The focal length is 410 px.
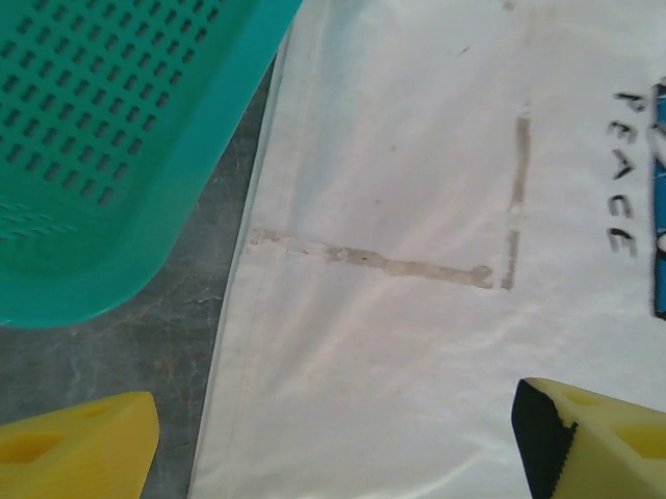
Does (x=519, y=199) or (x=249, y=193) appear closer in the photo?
(x=249, y=193)

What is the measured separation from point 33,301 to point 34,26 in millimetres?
177

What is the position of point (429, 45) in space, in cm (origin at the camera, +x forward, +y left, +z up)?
(28.3, -7.0, 14.3)

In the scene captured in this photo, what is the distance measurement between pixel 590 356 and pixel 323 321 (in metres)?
0.204

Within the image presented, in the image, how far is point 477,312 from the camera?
270 mm

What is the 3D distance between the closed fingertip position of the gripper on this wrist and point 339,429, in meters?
0.156

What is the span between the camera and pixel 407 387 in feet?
0.817

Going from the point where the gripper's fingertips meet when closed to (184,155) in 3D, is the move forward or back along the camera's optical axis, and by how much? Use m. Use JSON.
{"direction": "forward", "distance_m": 0.030}

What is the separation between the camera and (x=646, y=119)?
0.341m

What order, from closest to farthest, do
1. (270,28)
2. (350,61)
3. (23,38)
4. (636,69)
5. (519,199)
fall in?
(270,28) → (23,38) → (350,61) → (519,199) → (636,69)

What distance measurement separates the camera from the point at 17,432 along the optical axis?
0.072 m

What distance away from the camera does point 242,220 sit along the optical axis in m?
0.231

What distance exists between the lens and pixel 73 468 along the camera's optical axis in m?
0.066

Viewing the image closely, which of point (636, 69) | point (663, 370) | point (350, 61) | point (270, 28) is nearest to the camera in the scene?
point (270, 28)

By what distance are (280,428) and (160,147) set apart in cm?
16.6

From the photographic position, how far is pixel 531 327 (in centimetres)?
28.1

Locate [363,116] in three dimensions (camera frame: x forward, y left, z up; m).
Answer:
(0.261, -0.023, 0.085)

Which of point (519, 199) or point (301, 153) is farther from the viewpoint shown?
point (519, 199)

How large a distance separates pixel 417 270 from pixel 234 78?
0.559 feet

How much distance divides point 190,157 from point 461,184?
20.3 centimetres

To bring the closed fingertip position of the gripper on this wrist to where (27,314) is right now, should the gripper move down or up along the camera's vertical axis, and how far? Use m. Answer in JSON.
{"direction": "up", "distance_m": 0.018}

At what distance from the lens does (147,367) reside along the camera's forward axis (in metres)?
0.208

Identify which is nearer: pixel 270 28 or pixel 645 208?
pixel 270 28

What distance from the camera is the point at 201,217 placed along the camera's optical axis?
0.224 meters

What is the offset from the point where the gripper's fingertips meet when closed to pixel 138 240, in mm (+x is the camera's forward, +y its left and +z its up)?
(23, 55, 38)

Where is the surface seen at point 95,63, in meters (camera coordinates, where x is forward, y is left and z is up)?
(0.215, 0.124, 0.099)

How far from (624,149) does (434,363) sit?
0.799ft
